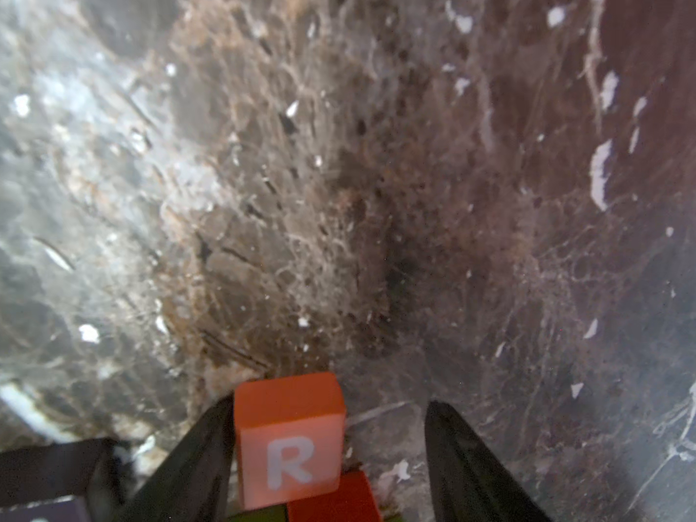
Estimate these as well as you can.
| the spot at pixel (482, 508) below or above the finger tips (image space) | below |
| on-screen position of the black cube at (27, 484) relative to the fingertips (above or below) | below |
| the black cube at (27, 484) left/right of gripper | left |
